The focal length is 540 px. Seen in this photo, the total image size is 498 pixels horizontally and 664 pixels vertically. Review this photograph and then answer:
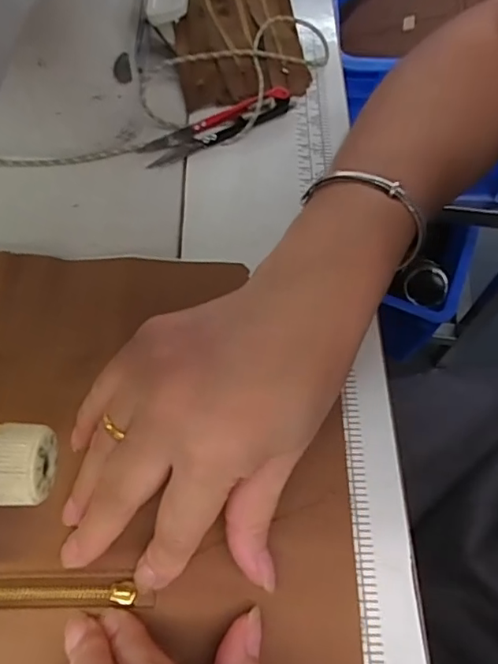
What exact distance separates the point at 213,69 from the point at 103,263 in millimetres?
161

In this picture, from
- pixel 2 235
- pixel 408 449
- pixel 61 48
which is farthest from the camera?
pixel 408 449

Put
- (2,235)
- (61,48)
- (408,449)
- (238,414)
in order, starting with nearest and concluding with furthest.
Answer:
(238,414), (61,48), (2,235), (408,449)

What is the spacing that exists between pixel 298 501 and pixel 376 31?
70.4 cm

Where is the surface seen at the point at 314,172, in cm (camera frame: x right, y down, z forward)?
(4.3, -10.4, 34.8)

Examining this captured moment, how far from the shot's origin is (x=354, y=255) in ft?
0.74

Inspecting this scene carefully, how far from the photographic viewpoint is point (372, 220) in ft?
0.77

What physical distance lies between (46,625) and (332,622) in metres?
0.12

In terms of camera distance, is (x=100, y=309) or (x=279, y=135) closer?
(x=100, y=309)

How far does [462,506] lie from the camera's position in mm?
408

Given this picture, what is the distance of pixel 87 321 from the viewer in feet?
0.93

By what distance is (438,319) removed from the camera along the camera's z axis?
30.56 inches

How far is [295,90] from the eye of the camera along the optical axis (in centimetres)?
37.7

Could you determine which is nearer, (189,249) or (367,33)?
(189,249)

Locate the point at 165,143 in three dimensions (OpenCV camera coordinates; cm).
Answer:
(-5.5, -12.4, 35.0)

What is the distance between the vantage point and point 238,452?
0.19 m

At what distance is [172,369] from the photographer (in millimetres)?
200

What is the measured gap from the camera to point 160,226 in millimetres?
322

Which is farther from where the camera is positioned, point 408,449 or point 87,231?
point 408,449

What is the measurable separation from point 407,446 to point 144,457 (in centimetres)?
28.2

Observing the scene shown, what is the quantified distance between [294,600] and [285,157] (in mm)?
258

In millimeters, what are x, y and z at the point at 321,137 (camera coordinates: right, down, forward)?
(49, -132, 362)

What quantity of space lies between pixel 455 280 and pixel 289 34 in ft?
1.61
